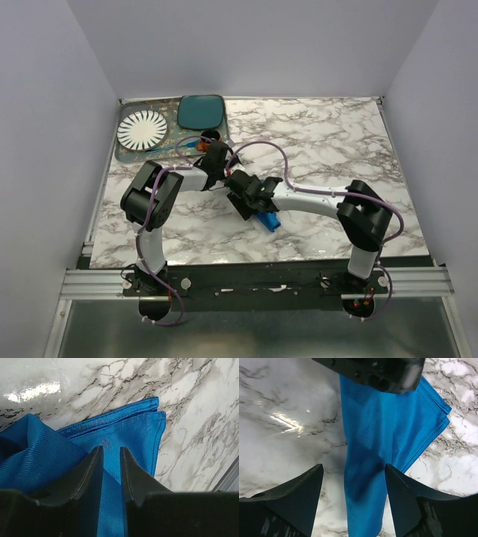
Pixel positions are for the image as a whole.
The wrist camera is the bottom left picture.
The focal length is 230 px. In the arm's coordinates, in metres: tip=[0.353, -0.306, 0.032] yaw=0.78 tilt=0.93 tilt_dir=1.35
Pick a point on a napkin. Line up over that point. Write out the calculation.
Napkin: at (131, 423)
Spot straight below the gripper: (95, 444)
Error right in the image ≈ 0.037 m
Error up in the image ≈ 0.004 m
Image right, in the arm's axes = (cos(yaw), sin(yaw)) = (cos(0.78), sin(0.78)) = (0.711, 0.703)
Image up, in the arm's axes = (-sin(yaw), cos(yaw)) = (-0.703, 0.711)
Move = error right × image right + error up × image up = 0.037 × (0.711, 0.703) + 0.004 × (-0.703, 0.711) = (0.023, 0.029) m
Target = tip + move = (0.353, -0.306) + (0.023, 0.029) = (0.376, -0.277) m
Distance to move = √(0.023² + 0.029²) = 0.037 m
Already lined up (within 0.02 m)? 0.037 ≥ 0.02, so no
